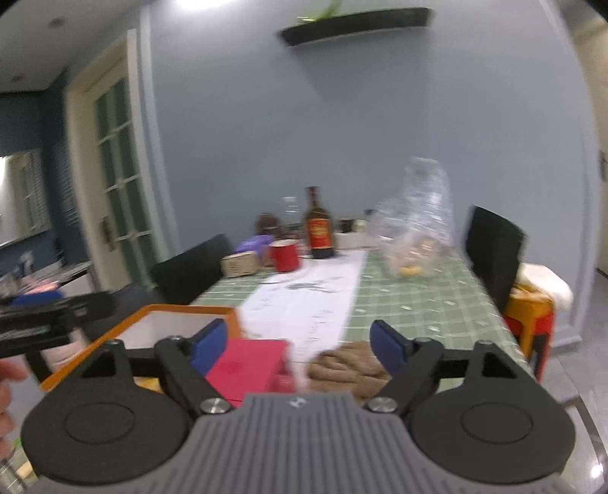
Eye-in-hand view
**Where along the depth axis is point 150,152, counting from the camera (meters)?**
1.264 meters

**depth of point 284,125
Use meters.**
1.066 meters

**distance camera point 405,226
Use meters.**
0.712 meters

